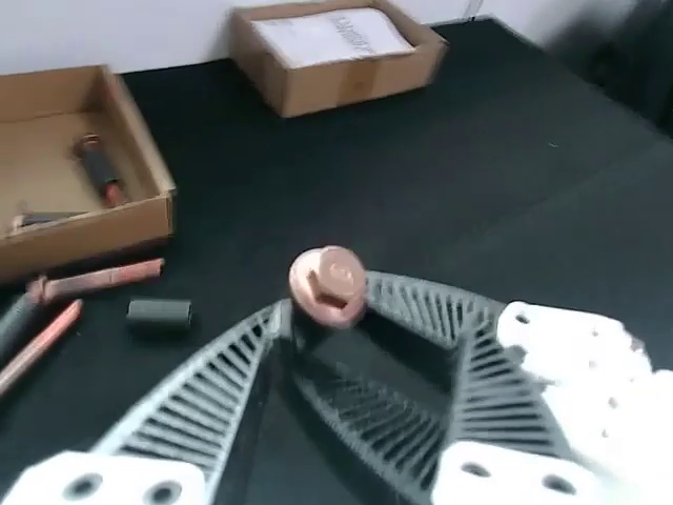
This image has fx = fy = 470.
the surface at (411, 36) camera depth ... 20.6 inches
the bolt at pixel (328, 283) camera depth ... 5.1 inches
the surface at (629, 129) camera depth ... 21.4 inches
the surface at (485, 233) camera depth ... 15.5 inches
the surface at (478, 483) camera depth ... 2.9 inches
